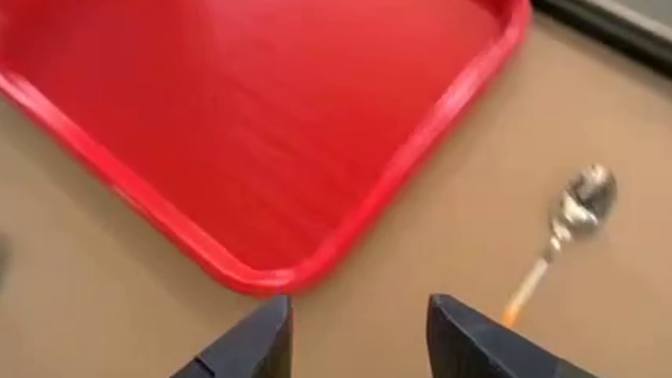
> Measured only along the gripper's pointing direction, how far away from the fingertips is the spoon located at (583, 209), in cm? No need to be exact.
around 25 cm
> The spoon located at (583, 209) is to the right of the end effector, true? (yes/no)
yes
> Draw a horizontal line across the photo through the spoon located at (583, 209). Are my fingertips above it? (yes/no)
no
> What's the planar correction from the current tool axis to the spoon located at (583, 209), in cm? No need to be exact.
right: 17 cm and down: 5 cm
